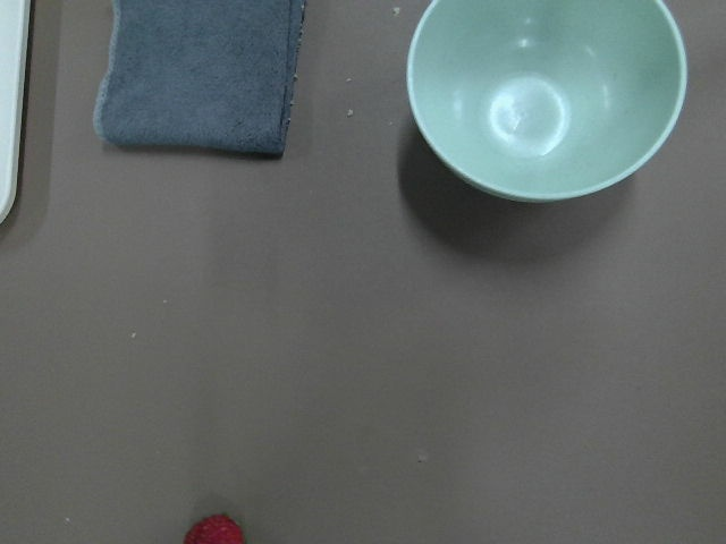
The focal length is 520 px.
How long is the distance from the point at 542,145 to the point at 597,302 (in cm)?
9.6

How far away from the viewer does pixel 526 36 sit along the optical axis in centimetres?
30.6

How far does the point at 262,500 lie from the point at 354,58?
10.87 inches

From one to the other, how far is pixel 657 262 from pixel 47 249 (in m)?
0.377

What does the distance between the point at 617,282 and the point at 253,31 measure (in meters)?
0.268

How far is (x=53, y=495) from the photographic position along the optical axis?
322mm

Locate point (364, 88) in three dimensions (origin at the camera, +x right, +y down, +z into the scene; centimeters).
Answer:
(0.0, -11.4, 33.0)

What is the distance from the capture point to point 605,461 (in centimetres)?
28.6

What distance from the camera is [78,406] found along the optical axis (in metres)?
0.328

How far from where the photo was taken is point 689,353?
0.288 metres

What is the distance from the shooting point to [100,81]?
35.5 centimetres

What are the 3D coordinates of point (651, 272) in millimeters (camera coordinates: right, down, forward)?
(162, 1, 296)

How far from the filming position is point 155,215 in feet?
1.108

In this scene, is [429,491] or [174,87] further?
[174,87]

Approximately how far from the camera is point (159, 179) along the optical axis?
1.118ft

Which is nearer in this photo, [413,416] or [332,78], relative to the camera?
[413,416]

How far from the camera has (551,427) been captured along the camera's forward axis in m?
0.292

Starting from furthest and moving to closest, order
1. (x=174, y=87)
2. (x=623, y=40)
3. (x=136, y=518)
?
(x=174, y=87), (x=136, y=518), (x=623, y=40)

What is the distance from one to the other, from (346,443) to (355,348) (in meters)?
0.055

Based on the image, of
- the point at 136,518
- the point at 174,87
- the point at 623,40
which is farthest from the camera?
the point at 174,87

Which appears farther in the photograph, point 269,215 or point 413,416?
point 269,215

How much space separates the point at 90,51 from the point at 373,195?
223 mm

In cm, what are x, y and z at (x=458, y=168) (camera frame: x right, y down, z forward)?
(4.6, -5.0, 25.7)
